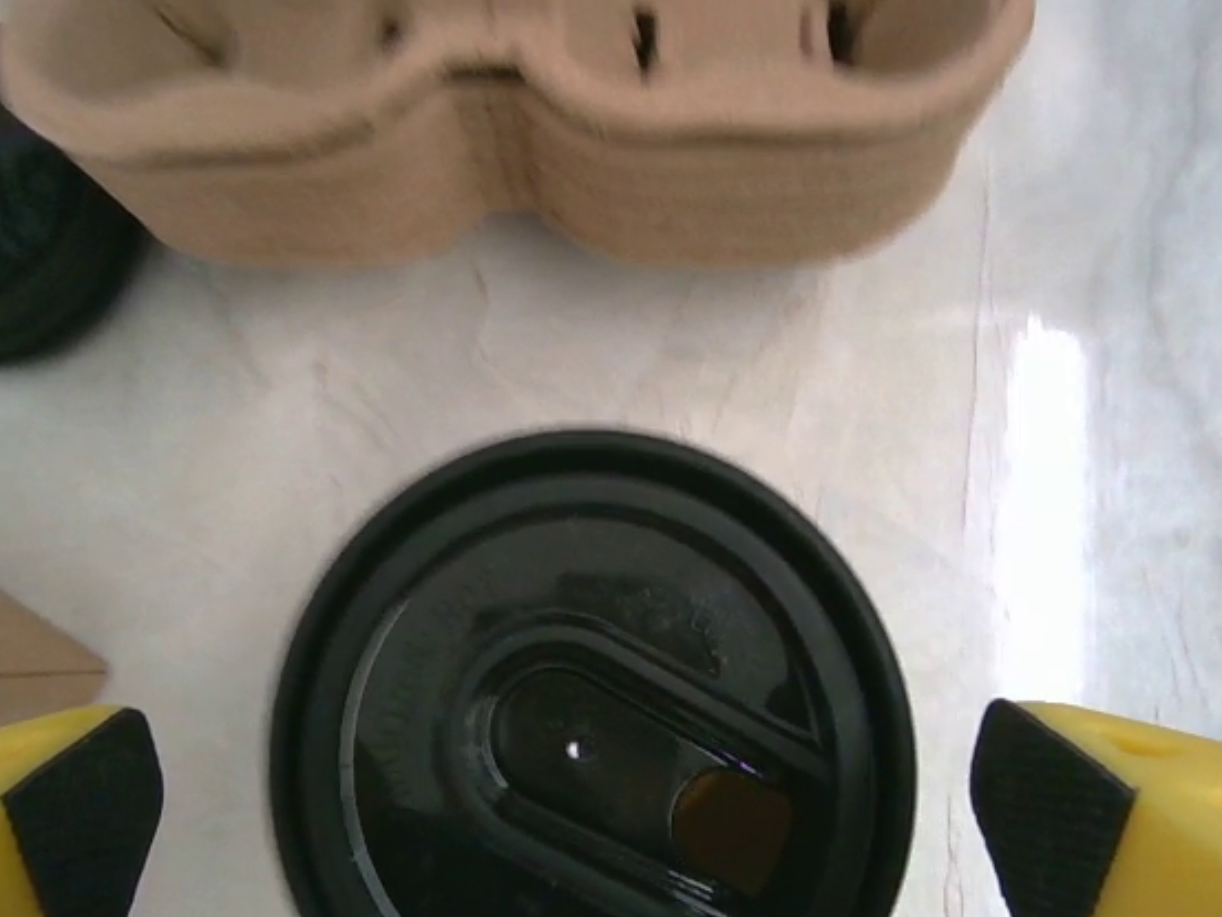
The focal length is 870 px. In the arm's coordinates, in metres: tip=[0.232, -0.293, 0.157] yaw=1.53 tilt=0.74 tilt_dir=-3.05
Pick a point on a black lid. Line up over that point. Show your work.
Black lid: at (593, 708)
Where the gripper would land: (591, 729)
Error right in the image: about 0.000 m
Error up in the image: about 0.003 m
Image right, in the arm's axes = (cos(yaw), sin(yaw)) = (cos(1.53), sin(1.53)) = (0.041, 0.999)
Image up, in the arm's axes = (-sin(yaw), cos(yaw)) = (-0.999, 0.041)
Move = error right * image right + error up * image up = 0.000 * (0.041, 0.999) + 0.003 * (-0.999, 0.041) = (-0.003, 0.000) m
Target = tip + move = (0.232, -0.293) + (-0.003, 0.000) = (0.229, -0.293) m
Distance to move = sqrt((-0.003)^2 + 0.000^2) = 0.003 m
Lined up before moving (within 0.02 m)? 0.003 < 0.02, so yes
